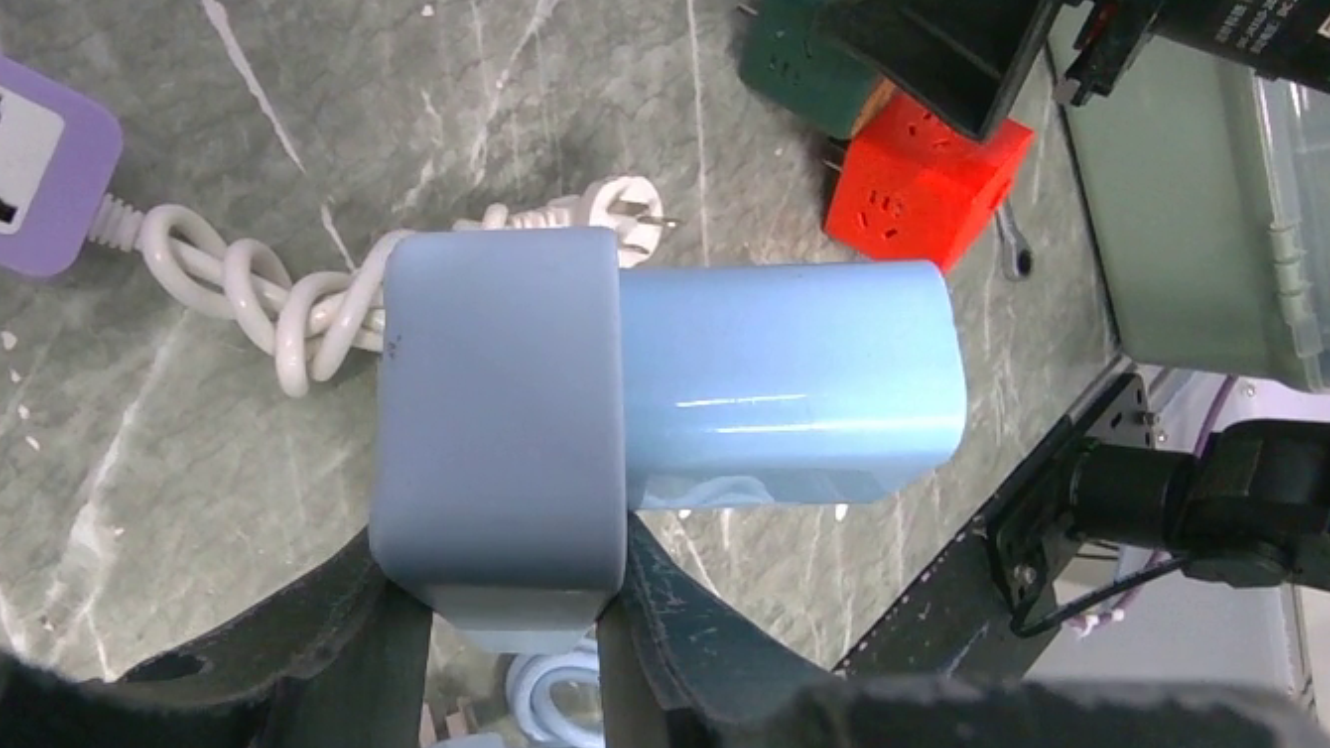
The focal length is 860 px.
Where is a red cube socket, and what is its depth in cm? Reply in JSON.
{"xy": [924, 181], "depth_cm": 36.2}
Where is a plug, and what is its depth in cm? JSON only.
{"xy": [800, 68], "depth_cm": 35.4}
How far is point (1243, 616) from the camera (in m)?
0.752
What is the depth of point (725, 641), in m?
0.084
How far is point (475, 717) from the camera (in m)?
0.331
